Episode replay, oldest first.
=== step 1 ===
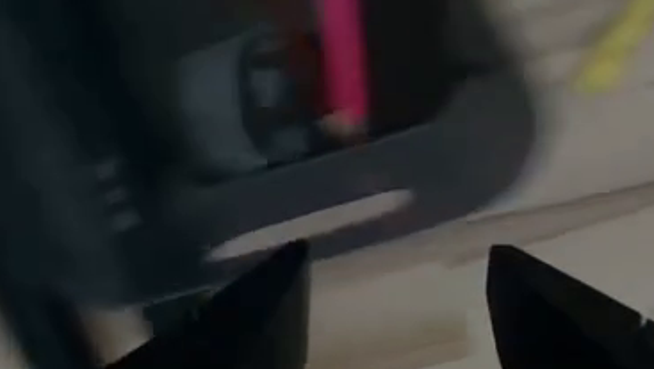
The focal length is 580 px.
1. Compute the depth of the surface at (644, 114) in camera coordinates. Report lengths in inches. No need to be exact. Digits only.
8
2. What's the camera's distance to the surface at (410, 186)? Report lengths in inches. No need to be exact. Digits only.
9
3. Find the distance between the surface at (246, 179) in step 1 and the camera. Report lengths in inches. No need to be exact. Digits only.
9
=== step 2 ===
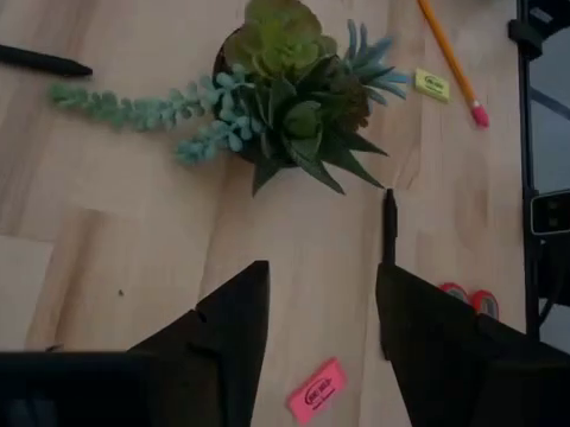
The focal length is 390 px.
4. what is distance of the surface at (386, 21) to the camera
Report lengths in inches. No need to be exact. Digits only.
15
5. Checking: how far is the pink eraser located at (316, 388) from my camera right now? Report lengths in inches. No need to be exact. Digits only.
11
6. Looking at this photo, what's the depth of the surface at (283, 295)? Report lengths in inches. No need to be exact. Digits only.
11
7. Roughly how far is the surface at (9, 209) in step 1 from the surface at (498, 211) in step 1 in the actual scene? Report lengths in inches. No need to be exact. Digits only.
7
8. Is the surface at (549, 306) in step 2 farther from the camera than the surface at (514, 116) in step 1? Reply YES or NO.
YES
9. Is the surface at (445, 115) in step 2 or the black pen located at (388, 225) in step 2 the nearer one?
black pen located at (388, 225) in step 2
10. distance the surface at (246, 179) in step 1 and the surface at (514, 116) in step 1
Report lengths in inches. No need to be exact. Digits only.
4
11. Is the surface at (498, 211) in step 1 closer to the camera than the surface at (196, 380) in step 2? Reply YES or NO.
NO
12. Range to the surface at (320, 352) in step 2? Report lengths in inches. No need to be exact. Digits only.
11
